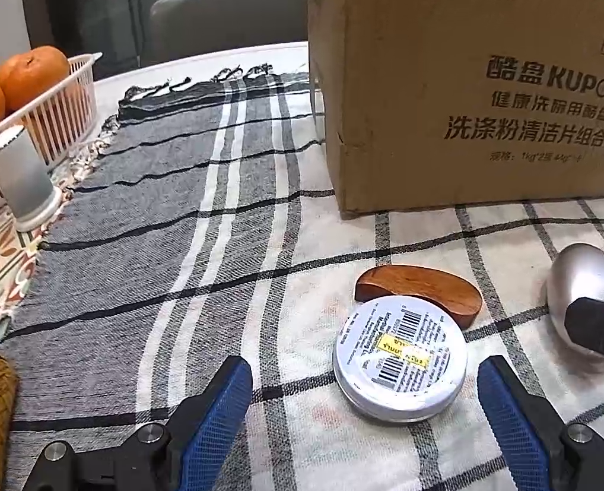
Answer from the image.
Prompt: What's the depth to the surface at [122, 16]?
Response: The depth is 116.5 centimeters.

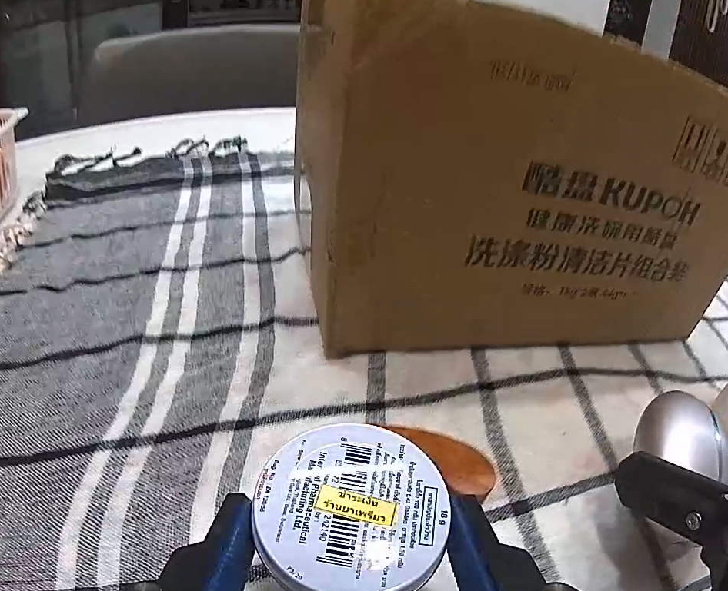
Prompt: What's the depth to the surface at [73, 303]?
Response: The depth is 21.9 centimeters.

